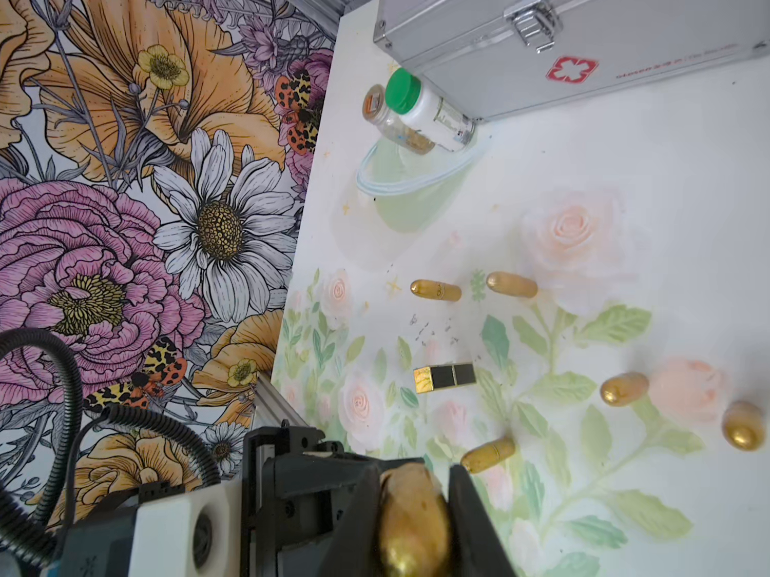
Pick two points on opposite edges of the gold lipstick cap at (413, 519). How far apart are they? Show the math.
Physical size ≈ 1.5 cm
Edges: (380, 519), (449, 519)
Size in pixels = 449 - 380 = 69 px
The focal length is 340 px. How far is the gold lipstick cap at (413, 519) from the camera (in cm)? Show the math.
Depth = focal length × physical size / size in pixels = 340 × 1.5 / 69 = 7.4 cm
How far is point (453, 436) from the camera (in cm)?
40.0
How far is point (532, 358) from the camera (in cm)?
34.4
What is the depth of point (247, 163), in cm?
67.1
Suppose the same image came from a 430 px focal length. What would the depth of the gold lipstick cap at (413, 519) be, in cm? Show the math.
Depth = focal length × physical size / size in pixels = 430 × 1.5 / 69 = 9.3 cm
